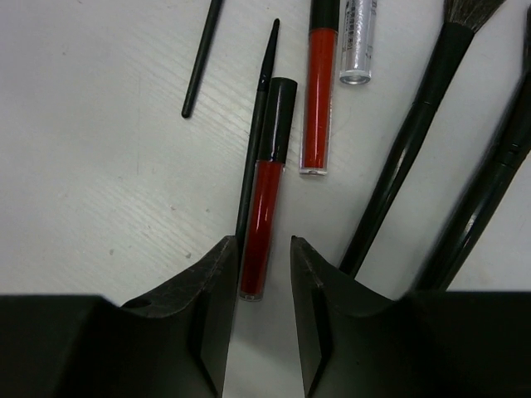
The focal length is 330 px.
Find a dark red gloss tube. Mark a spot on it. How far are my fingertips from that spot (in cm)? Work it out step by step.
Where the fingertips would meet: pixel (262, 243), depth ≈ 14.9 cm
Dark red gloss tube: pixel (275, 130), depth ≈ 14.7 cm
Forward = object depth - fingertip depth = 14.7 - 14.9 = -0.2 cm
Right of the fingertips ≈ 0.6 cm
Down from the fingertips ≈ -5.1 cm
Total distance = √(forward² + right² + down²) = √((-0.2)² + 0.6² + (-5.1)²) = 5.1 cm
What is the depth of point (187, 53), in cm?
15.8
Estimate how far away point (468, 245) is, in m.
0.147
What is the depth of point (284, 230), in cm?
15.9
